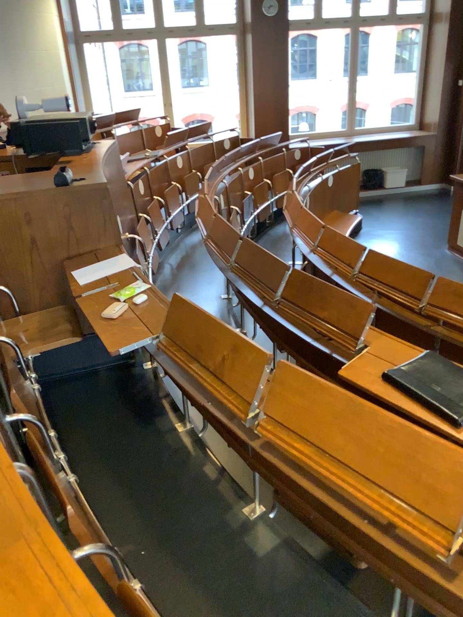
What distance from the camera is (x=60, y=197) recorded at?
276 cm

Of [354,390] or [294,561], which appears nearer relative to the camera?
[294,561]

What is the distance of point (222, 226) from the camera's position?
334cm

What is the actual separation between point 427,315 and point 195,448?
148 cm

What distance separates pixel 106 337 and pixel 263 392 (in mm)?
795

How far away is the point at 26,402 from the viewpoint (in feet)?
5.94

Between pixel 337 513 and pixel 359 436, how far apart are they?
0.31 m

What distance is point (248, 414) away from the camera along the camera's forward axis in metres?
1.50

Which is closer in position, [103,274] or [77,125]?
[103,274]

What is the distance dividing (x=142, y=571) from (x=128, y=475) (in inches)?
20.2

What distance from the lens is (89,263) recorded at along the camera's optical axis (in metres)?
2.78

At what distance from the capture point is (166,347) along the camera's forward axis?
1922mm

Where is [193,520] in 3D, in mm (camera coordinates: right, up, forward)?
(-152, -885, 2062)

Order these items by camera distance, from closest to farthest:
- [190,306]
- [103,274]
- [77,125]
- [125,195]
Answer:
[190,306] < [103,274] < [77,125] < [125,195]

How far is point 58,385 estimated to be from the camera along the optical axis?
302 centimetres

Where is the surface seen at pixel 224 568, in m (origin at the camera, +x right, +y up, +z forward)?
(-0.02, -0.97, 1.86)

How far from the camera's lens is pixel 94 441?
2.55 meters

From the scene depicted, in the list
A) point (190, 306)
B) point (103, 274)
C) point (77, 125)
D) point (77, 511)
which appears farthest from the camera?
point (77, 125)

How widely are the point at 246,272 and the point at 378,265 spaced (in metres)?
0.84

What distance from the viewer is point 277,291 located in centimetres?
263

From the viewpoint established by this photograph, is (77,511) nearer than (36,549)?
No

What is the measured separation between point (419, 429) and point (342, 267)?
237cm

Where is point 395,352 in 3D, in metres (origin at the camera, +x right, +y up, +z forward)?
(0.67, -0.20, 2.08)
